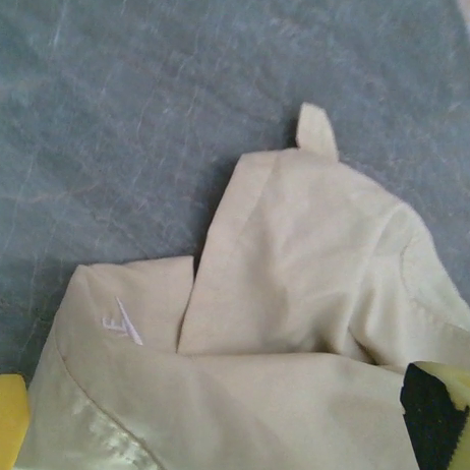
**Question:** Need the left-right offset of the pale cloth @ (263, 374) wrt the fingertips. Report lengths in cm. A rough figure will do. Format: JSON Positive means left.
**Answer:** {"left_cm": -3}

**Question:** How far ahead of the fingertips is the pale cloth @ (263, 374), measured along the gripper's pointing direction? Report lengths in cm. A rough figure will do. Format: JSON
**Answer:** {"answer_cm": 9}

